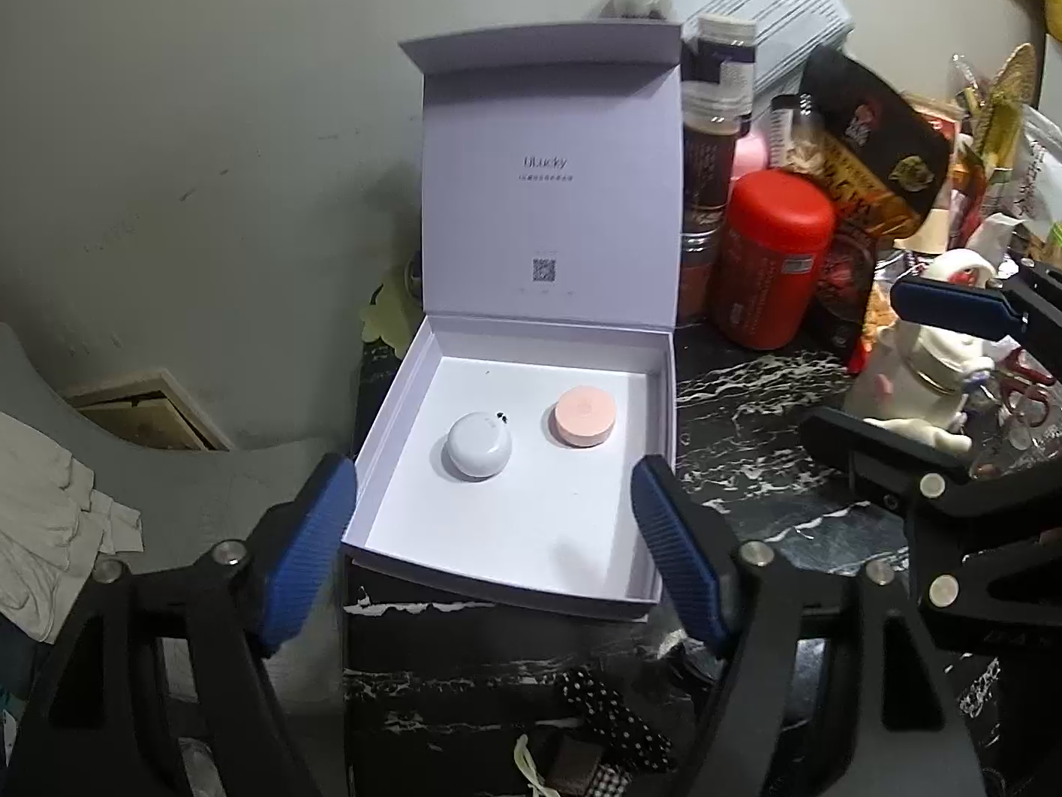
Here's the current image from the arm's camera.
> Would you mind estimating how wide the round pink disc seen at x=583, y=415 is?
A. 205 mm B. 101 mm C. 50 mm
C
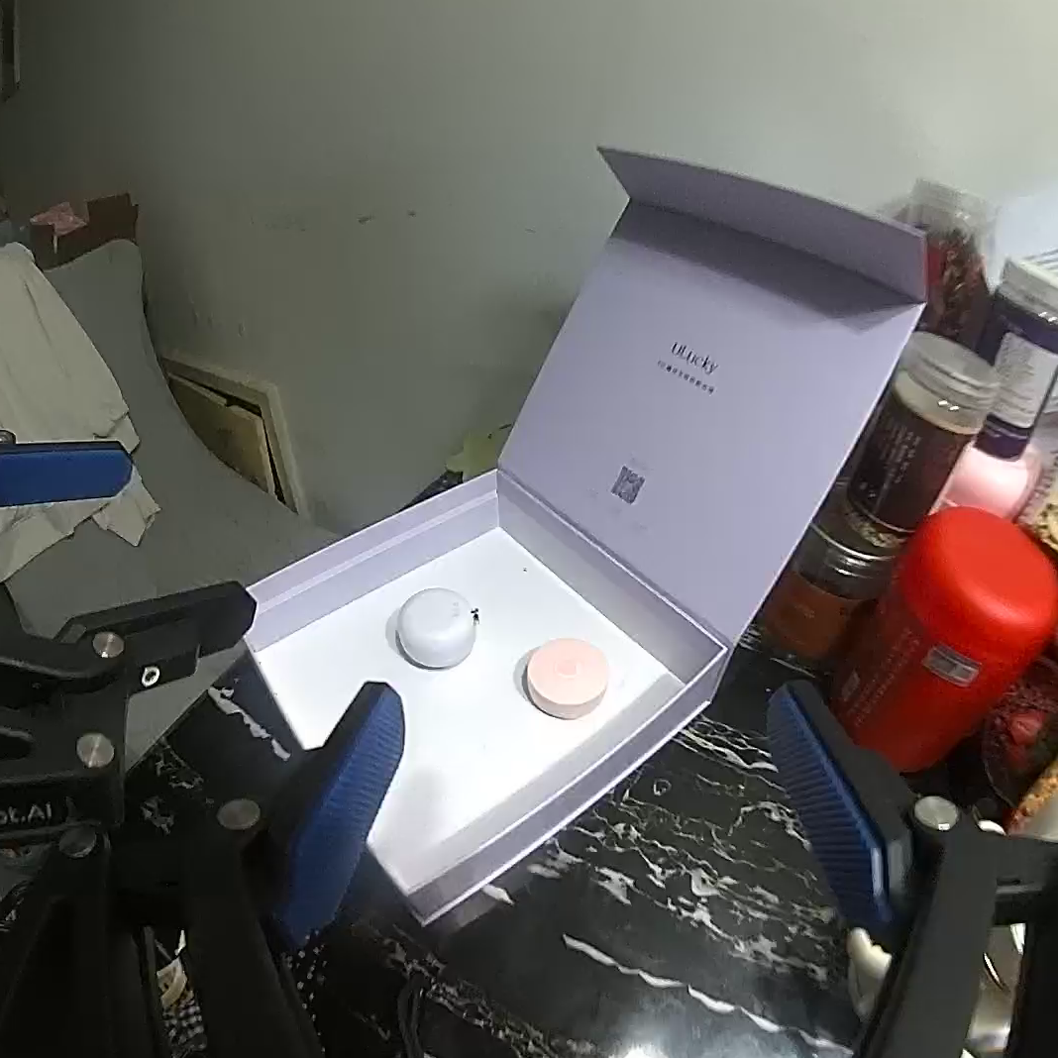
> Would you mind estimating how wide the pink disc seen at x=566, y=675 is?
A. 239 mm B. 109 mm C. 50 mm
C
